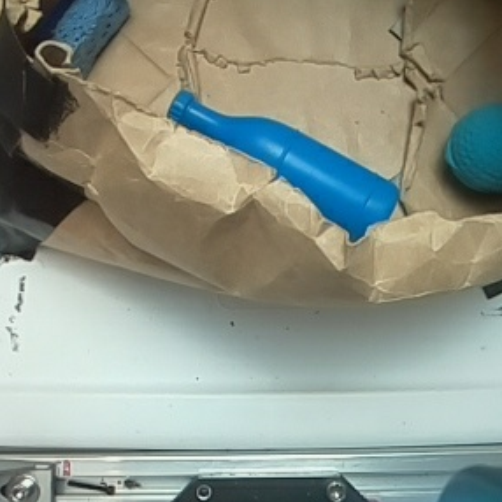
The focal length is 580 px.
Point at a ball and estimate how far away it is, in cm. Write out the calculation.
Pixel: (492, 148)
Endpoints: (492, 104), (492, 193)
Span in the image = 193 - 104 = 89 px
Actual span ~ 4.1 cm
Distance = focal length * actual span / span in the image = 580 * 4.1 / 89 = 26.7 cm
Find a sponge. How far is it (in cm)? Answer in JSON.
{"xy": [85, 6], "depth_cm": 25.9}
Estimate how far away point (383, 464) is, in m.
0.270
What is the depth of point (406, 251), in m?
0.180
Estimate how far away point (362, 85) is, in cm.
28.4
